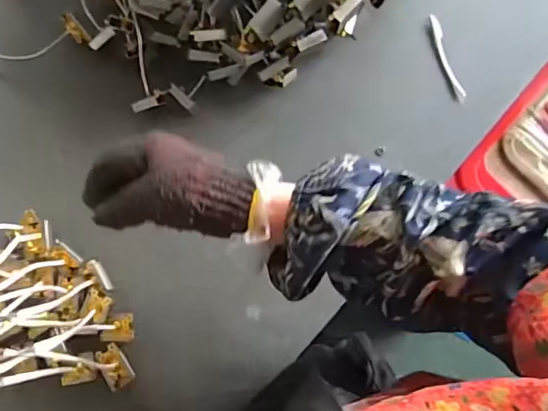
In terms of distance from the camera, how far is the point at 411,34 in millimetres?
571

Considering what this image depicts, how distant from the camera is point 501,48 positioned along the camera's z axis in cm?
57.3

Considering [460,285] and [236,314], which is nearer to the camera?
[460,285]

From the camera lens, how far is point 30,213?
48.1 centimetres

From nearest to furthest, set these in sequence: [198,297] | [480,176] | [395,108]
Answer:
[198,297] → [395,108] → [480,176]

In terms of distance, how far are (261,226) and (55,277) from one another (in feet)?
0.81

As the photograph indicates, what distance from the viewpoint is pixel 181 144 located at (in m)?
0.36

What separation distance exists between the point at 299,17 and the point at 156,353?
1.175 feet

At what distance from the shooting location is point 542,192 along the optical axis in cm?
67.0

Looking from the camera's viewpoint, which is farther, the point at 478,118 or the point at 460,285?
the point at 478,118

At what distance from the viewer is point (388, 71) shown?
1.876 feet

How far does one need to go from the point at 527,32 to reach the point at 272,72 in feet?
0.94

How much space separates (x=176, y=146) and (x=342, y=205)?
12.6cm

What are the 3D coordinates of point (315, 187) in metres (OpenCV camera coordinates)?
(0.026, -0.012, 0.347)

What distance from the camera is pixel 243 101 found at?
56.1 cm

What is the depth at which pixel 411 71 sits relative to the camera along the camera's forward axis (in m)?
0.57

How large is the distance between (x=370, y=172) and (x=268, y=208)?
0.241 feet

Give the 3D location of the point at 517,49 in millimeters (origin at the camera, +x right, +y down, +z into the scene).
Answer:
(255, -166, 578)

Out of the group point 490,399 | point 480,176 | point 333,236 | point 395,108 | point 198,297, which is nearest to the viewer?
point 490,399

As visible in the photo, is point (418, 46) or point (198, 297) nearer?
point (198, 297)

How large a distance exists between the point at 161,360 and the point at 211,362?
0.172 feet

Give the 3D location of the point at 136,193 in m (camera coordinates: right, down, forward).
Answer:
(-0.101, -0.009, 0.355)

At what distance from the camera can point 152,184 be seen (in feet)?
1.15
